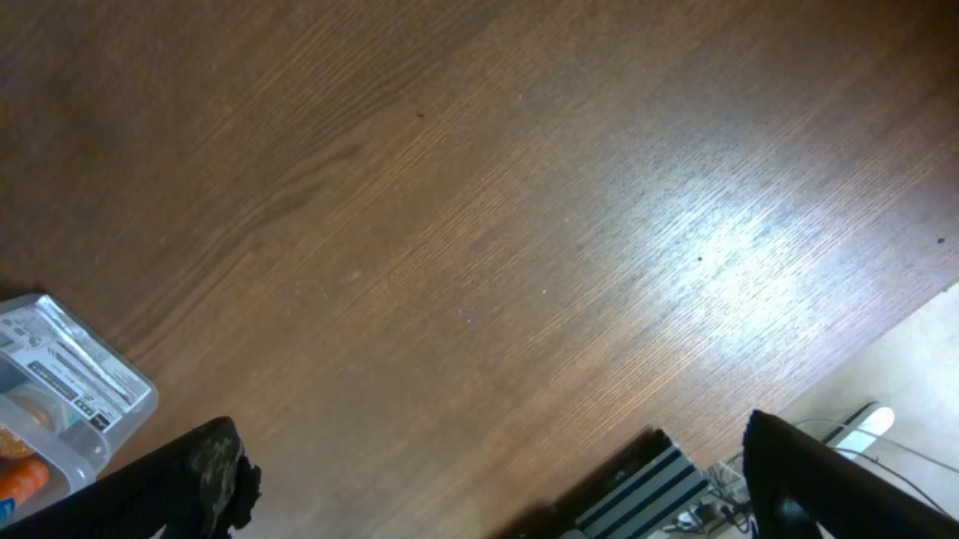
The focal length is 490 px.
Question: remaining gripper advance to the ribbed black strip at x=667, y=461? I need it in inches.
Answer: 8.7 in

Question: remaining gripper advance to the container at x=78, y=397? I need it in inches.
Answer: 6.2 in

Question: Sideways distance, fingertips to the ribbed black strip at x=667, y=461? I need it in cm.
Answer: right 15.4 cm

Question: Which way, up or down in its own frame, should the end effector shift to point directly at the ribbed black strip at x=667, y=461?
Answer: down

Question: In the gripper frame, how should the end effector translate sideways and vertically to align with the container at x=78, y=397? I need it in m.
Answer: left 0.240 m / down 0.121 m

